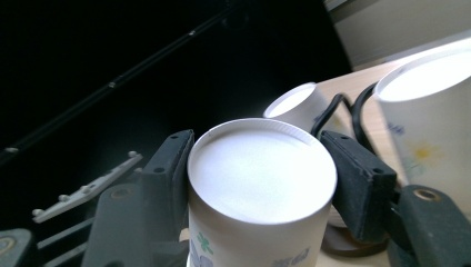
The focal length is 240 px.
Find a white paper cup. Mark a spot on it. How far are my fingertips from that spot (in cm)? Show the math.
Where the fingertips would meet: pixel (254, 147), depth: about 11.2 cm
White paper cup: pixel (262, 172), depth: about 8.4 cm
Ahead = object depth - fingertip depth = 8.4 - 11.2 = -2.8 cm
Right of the fingertips: about 0.1 cm
Down from the fingertips: about 0.7 cm
Total distance = sqrt(ahead^2 + right^2 + down^2) = sqrt((-2.8)^2 + 0.1^2 + 0.7^2) = 2.9 cm
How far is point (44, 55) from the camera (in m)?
1.015
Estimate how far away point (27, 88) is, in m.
0.994
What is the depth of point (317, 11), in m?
1.250
